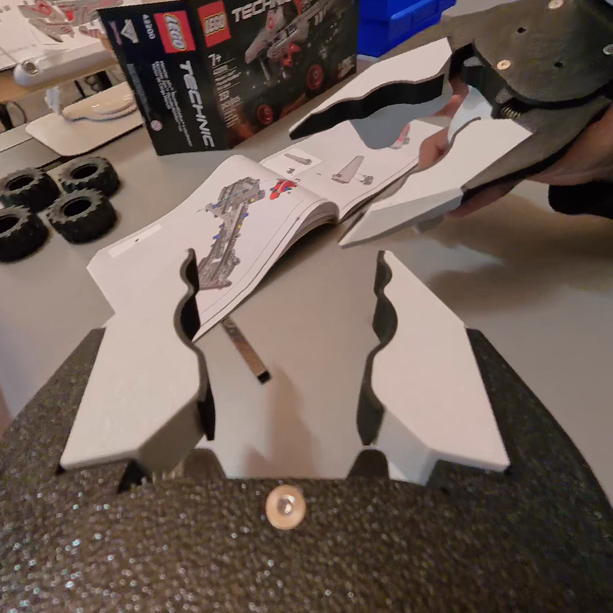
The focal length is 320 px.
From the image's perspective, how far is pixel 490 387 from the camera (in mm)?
78

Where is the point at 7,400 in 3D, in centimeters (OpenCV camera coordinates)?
(-19.9, 6.1, 21.0)

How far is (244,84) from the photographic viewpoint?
33.8 cm

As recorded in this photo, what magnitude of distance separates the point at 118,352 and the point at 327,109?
181 mm

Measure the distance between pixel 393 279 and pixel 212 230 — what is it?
21.1 centimetres

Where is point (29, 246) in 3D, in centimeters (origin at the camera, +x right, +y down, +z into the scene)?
(-25.8, -5.7, 28.4)

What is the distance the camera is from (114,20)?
26.8 centimetres

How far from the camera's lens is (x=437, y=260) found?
25.7 centimetres

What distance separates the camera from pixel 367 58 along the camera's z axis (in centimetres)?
50.2

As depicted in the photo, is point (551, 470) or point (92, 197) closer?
point (551, 470)

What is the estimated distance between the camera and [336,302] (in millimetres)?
241

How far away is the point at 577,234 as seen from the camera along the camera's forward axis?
0.264m

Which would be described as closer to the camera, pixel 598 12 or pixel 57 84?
pixel 598 12

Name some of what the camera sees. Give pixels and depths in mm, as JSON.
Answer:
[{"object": "grey table", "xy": [529, 316], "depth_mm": 225}, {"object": "open instruction booklet", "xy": [236, 216], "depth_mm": 274}, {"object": "thin black beam", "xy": [245, 352], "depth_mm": 218}]

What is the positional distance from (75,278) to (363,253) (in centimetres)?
24.7

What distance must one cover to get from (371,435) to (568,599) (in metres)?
0.038

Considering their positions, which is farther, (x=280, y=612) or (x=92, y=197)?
(x=92, y=197)

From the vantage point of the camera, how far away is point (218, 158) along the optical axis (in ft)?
1.185
